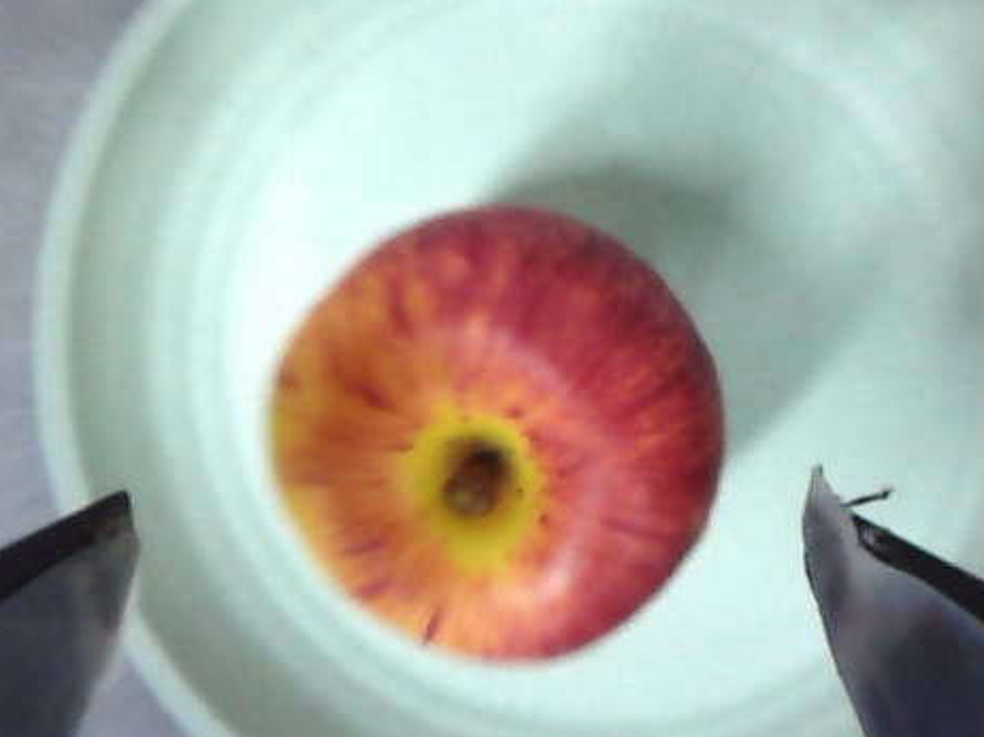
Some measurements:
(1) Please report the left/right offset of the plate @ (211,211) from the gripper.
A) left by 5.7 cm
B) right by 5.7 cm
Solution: A
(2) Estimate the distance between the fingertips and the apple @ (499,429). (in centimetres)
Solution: 1.4 cm
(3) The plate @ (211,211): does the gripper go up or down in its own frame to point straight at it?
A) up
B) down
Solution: A
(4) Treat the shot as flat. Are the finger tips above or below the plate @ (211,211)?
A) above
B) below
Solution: B
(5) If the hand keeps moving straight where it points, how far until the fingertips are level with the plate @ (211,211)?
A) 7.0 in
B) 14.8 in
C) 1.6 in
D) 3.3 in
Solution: D
